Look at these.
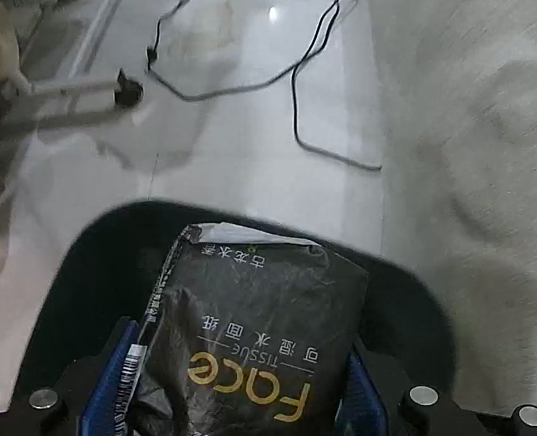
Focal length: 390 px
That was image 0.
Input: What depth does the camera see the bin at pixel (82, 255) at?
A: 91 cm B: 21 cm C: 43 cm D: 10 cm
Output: B
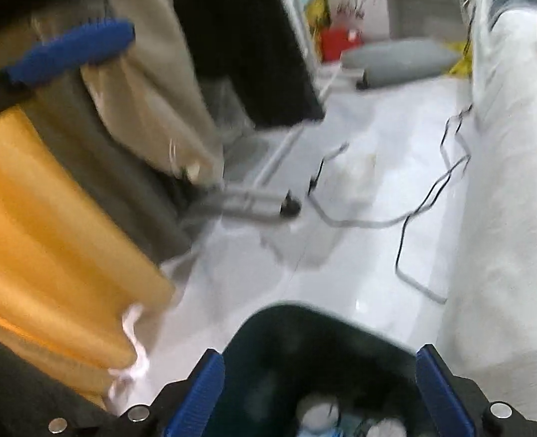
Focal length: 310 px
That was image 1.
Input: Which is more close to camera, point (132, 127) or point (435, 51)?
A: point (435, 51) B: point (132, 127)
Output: B
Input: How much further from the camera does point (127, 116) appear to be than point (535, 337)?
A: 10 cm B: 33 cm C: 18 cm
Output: B
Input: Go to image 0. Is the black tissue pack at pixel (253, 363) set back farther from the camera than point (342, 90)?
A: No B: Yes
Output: A
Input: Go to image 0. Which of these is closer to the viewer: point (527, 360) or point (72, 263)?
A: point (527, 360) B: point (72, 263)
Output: A
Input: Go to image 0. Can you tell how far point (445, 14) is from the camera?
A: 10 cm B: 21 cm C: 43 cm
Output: B
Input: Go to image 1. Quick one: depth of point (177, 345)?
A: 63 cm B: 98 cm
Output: A
